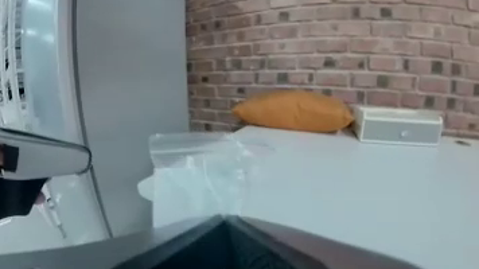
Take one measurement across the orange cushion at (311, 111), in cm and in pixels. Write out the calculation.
Actual span ≈ 35.8 cm
Opposite edges: (239, 104), (351, 115)
Span in pixels = √((351 - 239)² + (115 - 104)²) = 113 px
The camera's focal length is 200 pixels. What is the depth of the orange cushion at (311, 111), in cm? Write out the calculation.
Distance = focal length × actual span / span in pixels = 200 × 35.8 / 113 = 63.4 cm
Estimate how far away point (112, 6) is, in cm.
54.3
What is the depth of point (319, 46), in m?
0.697
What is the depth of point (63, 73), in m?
0.444
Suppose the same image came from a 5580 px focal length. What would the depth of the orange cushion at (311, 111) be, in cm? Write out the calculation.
Distance = focal length × actual span / span in pixels = 5580 × 35.8 / 113 = 1767.8 cm
